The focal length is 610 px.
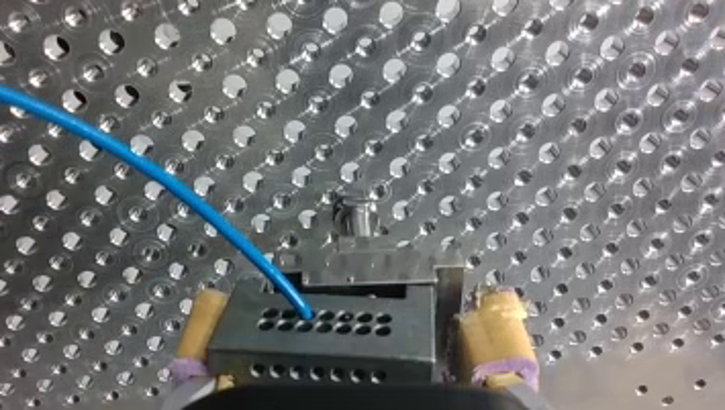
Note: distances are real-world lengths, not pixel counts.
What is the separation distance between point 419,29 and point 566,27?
0.05 meters

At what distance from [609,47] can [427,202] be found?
89 mm

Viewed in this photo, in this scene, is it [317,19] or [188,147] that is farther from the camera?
[188,147]

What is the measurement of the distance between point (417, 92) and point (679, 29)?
3.80 inches

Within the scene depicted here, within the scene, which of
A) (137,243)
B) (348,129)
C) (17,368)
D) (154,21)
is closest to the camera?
(154,21)

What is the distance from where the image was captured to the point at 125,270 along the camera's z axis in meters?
0.27

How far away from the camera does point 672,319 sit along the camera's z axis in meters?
0.29

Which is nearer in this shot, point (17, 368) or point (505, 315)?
point (505, 315)

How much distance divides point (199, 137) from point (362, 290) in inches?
5.56

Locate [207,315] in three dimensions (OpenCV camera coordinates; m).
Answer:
(-0.031, 0.022, 0.120)

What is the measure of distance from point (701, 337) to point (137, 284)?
0.27 m

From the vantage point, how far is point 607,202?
26.2 cm

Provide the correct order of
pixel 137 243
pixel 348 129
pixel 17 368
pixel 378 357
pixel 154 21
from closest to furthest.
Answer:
1. pixel 378 357
2. pixel 154 21
3. pixel 348 129
4. pixel 137 243
5. pixel 17 368

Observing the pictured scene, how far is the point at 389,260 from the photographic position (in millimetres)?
124

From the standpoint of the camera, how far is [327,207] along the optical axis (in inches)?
10.11

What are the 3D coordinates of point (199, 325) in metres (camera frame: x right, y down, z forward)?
(-0.032, 0.023, 0.118)

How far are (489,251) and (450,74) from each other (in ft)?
0.27

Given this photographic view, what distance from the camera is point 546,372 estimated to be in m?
0.31

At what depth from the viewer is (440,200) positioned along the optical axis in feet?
0.85

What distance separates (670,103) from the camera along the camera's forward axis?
242 mm

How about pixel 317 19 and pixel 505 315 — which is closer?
pixel 505 315

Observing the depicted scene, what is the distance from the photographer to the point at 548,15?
0.22 metres

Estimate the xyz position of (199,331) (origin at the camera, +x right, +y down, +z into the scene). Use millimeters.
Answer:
(-31, 24, 117)
